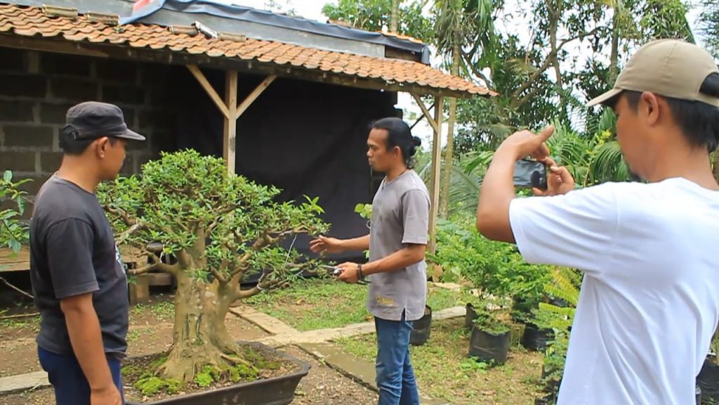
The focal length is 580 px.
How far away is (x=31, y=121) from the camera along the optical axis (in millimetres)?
6715

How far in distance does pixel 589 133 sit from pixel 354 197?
233 inches

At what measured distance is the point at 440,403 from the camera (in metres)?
4.20

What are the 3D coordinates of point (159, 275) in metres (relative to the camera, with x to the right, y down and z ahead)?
(-2.48, 0.91, 7.27)

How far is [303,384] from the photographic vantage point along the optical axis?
446 centimetres

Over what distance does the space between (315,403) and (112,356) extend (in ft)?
6.93

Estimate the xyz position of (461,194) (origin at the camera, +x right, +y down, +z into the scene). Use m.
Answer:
(1.95, -0.15, 11.19)

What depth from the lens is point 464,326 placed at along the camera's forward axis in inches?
238

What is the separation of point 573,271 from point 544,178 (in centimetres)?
274

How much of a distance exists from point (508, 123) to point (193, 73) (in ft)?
30.9

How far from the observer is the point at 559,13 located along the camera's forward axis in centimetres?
1434

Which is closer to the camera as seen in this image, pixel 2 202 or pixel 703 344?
pixel 703 344

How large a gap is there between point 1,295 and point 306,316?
3.44 meters

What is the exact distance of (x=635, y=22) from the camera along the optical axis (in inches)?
519

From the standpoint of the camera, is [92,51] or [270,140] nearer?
[92,51]

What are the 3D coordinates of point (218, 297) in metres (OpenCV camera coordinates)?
(-0.91, 0.61, 3.79)

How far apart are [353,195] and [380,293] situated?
5.67m

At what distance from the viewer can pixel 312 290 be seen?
7.73 meters

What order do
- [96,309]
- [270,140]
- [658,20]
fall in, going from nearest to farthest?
[96,309]
[270,140]
[658,20]

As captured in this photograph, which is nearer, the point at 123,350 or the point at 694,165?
the point at 694,165

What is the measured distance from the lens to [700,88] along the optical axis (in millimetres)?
1246

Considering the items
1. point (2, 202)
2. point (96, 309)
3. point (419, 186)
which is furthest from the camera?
point (2, 202)

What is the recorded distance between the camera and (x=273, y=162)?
8.07m
